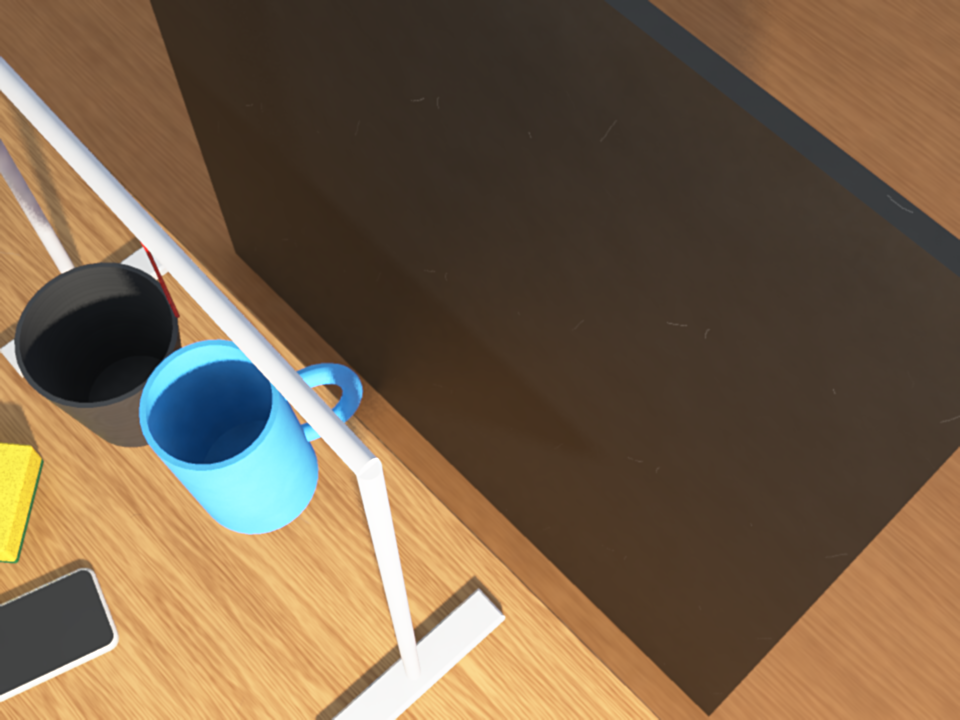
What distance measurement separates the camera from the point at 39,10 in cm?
227.7

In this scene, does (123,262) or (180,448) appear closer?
(180,448)

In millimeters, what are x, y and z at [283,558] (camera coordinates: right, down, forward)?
(-155, 157, 1017)

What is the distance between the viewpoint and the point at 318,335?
2005 mm

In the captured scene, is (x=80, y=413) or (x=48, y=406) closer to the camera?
(x=80, y=413)

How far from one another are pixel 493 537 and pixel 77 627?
942 millimetres

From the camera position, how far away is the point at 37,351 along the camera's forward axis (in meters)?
0.741

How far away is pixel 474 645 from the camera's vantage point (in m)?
0.982

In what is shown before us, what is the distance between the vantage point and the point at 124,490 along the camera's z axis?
1041 millimetres

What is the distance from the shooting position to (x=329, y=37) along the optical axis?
1188 mm

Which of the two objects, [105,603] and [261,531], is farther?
[105,603]

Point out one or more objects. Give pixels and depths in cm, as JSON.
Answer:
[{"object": "mug", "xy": [223, 420], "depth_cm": 69.1}]

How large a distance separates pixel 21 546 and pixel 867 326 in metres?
0.662

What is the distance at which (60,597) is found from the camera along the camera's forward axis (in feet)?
3.265

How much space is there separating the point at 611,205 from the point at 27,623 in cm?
55.0

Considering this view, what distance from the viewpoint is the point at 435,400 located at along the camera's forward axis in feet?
5.718

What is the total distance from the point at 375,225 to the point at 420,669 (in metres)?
0.623

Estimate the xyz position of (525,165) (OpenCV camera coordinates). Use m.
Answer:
(0.037, -0.159, 1.055)
